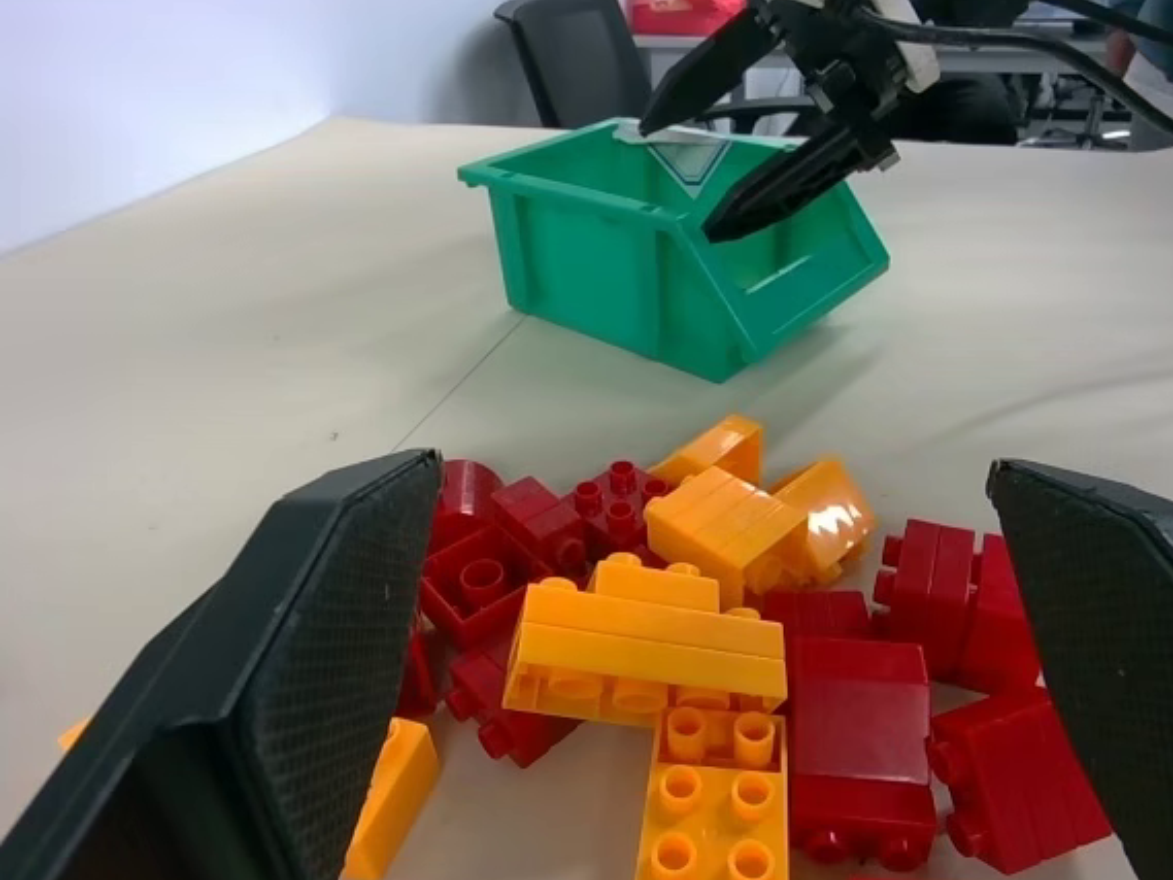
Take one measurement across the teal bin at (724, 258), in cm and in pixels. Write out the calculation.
Actual span ≈ 19.0 cm
Edge pixels: (494, 229), (875, 277)
Span in pixels = √((875 − 494)² + (277 − 229)²) = 384 px
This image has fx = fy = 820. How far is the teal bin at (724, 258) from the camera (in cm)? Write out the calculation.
Depth = focal length × actual span ÷ span in pixels = 820 × 19.0 ÷ 384 = 40.6 cm
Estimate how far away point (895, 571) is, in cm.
21.4
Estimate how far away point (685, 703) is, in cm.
18.4
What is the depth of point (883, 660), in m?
0.194
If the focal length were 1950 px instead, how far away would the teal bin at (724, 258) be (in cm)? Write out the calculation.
Depth = focal length × actual span ÷ span in pixels = 1950 × 19.0 ÷ 384 = 96.5 cm
